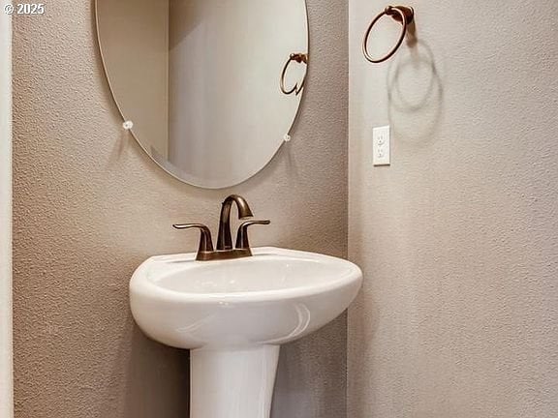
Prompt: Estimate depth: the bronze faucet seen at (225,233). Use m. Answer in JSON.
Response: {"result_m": 2.042}

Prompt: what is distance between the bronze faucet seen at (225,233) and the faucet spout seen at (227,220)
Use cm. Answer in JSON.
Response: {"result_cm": 3.6}

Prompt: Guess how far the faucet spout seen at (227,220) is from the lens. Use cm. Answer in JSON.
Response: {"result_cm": 203.7}

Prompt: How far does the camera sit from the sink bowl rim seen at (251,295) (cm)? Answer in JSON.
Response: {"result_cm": 167.7}

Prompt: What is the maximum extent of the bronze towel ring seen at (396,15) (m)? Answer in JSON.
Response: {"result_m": 0.167}

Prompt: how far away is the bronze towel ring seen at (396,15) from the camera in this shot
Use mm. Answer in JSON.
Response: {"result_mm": 2023}

